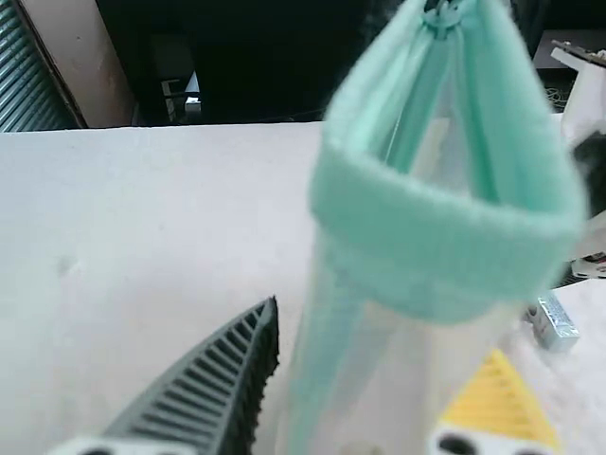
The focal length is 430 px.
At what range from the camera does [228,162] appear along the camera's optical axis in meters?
0.416

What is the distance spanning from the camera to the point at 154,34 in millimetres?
1305

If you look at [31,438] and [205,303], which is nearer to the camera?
[31,438]

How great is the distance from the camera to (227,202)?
373mm

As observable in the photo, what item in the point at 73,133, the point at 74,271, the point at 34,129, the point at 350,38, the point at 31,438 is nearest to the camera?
the point at 31,438

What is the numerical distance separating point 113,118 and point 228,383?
1.236 metres

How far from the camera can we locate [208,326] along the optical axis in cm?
28.2

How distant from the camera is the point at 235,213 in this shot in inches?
14.27

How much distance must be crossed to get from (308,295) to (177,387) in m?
0.208

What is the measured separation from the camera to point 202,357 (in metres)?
0.106

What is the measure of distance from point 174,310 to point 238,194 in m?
0.128

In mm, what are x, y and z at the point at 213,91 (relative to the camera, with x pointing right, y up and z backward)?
(-143, 214, -675)

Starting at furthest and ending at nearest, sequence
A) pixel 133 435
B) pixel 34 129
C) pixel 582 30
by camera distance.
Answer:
pixel 582 30 > pixel 34 129 > pixel 133 435

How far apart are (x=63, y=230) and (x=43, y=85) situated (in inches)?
29.19

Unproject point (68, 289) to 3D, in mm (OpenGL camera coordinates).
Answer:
(-165, -43, -302)

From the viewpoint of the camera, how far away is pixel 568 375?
258mm

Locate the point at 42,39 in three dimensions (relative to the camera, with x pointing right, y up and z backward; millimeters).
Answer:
(-537, 386, -875)

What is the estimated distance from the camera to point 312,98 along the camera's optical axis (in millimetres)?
643

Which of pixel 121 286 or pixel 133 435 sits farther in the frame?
pixel 121 286

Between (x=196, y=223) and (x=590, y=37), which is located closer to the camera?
(x=196, y=223)

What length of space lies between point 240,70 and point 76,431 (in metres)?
0.519

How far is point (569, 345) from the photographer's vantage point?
266mm

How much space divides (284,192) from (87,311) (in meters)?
0.182
